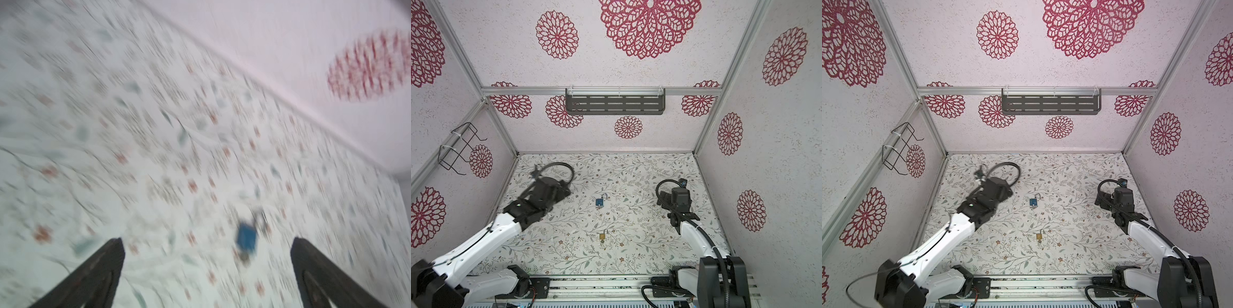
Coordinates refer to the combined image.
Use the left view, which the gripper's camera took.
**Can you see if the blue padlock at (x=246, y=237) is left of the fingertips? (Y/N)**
N.

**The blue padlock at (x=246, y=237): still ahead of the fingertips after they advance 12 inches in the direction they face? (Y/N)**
N.

